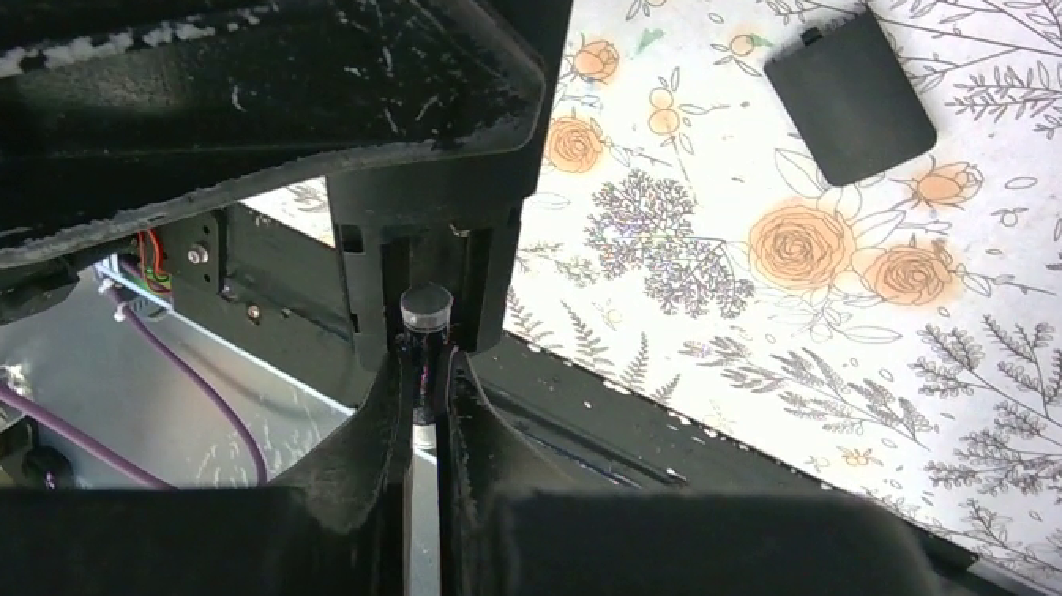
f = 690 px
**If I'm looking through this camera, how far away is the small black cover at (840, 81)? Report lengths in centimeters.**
24.7 cm

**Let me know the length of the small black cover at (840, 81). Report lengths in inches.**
2.3 in

